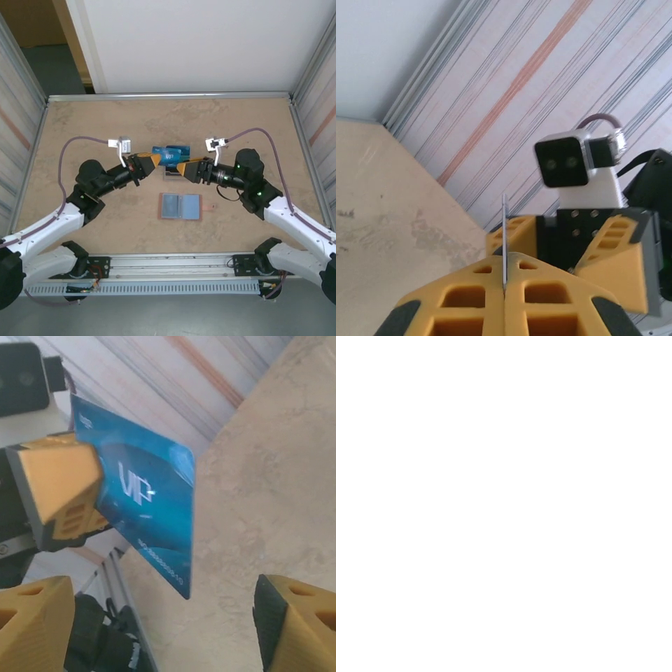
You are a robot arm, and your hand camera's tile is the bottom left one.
<question>fingertips to the thin blue plastic credit card at pixel (152, 500), full move in tool frame pls</question>
<answer>left: 5mm; up: 16mm; forward: 23mm</answer>
